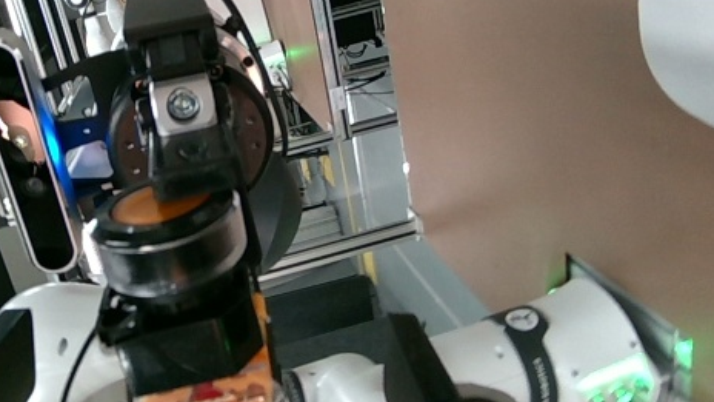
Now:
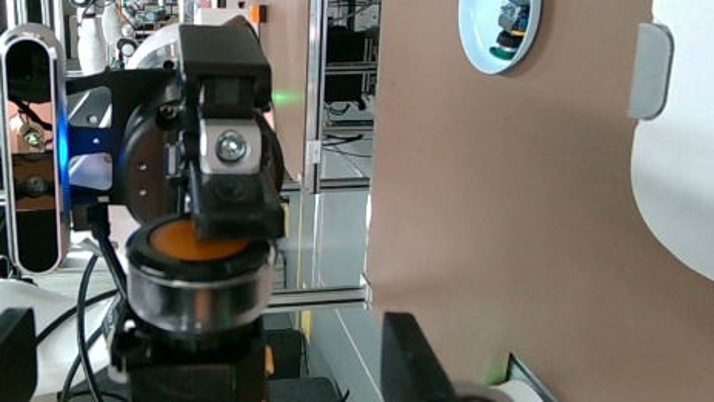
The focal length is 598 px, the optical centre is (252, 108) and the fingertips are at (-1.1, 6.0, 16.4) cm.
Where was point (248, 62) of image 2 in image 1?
[188, 16]
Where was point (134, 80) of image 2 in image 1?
[108, 63]
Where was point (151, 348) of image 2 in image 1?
[135, 318]
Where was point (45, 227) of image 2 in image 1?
[55, 225]
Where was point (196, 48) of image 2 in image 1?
[135, 14]
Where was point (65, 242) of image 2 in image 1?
[78, 236]
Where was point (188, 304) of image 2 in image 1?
[161, 267]
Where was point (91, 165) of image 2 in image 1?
[90, 155]
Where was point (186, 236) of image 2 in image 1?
[149, 202]
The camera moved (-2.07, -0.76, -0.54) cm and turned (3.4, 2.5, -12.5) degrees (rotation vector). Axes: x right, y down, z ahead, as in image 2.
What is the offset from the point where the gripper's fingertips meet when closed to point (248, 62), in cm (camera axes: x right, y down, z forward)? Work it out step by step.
In image 1: (188, 16)
Lens distortion: small
Corrected for the turn = (188, 16) rotated by (-3.4, -2.5, 12.5) degrees = (180, 37)
Shift in x = 180 - 248 = -68 px
Pixels from centre = 180 - 252 = -72 px
Depth = (focal length * move right - pixels from centre * move ahead) / shift = (598 * (-2.07) - (-72) * (-0.54)) / (-68) = (-1237.86 - 38.88) / (-68) = -1276.74 / (-68) = 18.8 cm
Right of the camera = (x - centre x) * depth / focal length = (248 - 252) * 18.8 / 598 = -0.1 cm
Down from the camera = (y - centre y) * depth / focal length = (62 - 108) * 18.8 / 598 = -1.4 cm
From the fingertips = (right, down, depth) - fingertips = (-0.1, -1.4, 18.8) - (-1.1, 6.0, 16.4) = (1.0, -7.4, 2.4) cm
Between the fingers? no
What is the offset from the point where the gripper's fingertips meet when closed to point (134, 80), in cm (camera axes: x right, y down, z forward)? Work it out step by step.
In image 1: (108, 63)
Lens distortion: small
Corrected for the turn = (108, 63) rotated by (-3.4, -2.5, 12.5) degrees = (90, 65)
Shift in x = 90 - 134 = -44 px
Pixels from centre = 90 - 252 = -162 px
Depth = (focal length * move right - pixels from centre * move ahead) / shift = (598 * (-2.07) - (-162) * (-0.54)) / (-44) = (-1237.86 - 87.48) / (-44) = -1325.34 / (-44) = 30.1 cm
Right of the camera = (x - centre x) * depth / focal length = (134 - 252) * 30.1 / 598 = -5.9 cm
Down from the camera = (y - centre y) * depth / focal length = (80 - 108) * 30.1 / 598 = -1.4 cm
From the fingertips = (right, down, depth) - fingertips = (-5.9, -1.4, 30.1) - (-1.1, 6.0, 16.4) = (-4.8, -7.4, 13.7) cm
Between the fingers? no
